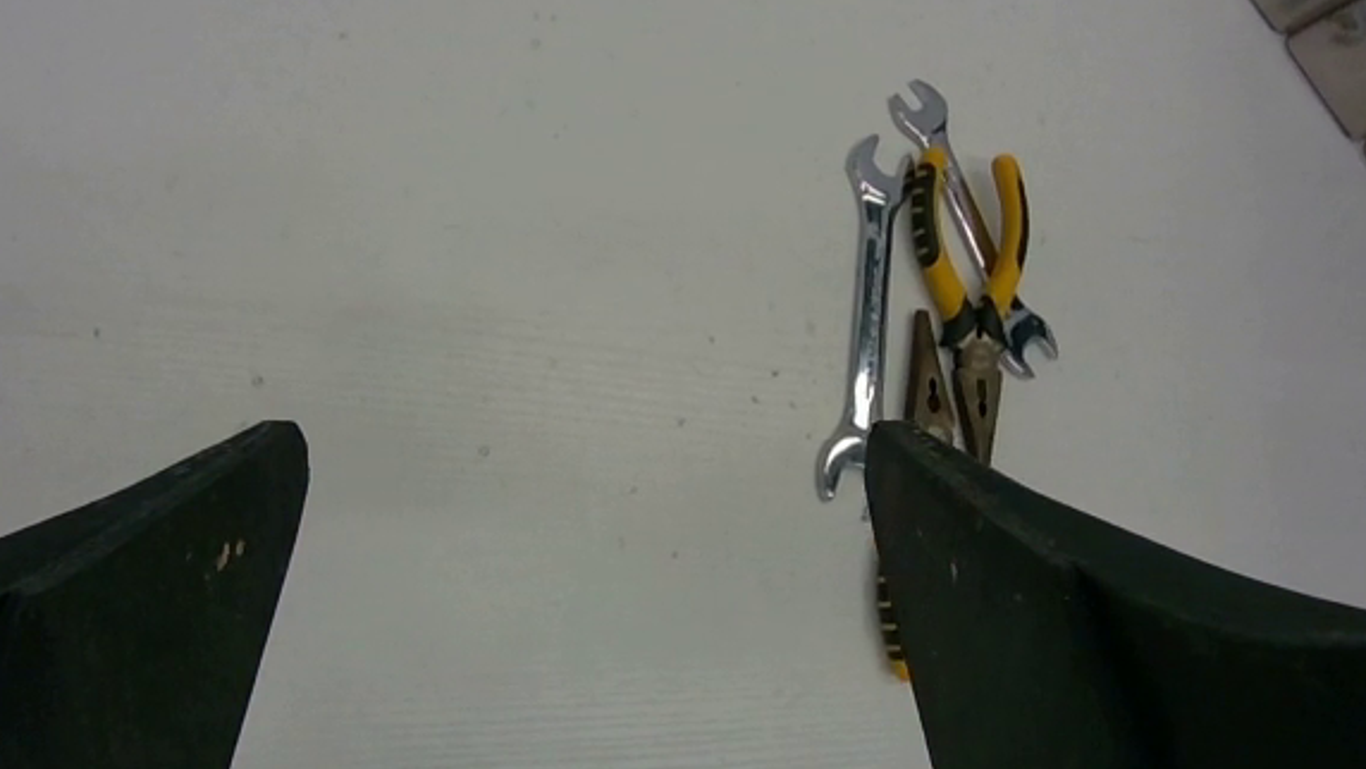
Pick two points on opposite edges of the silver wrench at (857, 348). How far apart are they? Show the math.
True span ≈ 14.5 cm
Edges: (845, 464), (877, 167)
Span in pixels = sqrt((877 - 845)^2 + (464 - 167)^2) = 299 px
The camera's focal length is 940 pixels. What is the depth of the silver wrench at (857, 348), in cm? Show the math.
Distance = focal length * true span / span in pixels = 940 * 14.5 / 299 = 45.6 cm
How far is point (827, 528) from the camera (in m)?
0.411
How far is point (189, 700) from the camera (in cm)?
11.1
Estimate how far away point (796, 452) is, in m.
0.414
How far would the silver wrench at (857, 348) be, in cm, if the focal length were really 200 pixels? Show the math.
Distance = focal length * true span / span in pixels = 200 * 14.5 / 299 = 9.7 cm
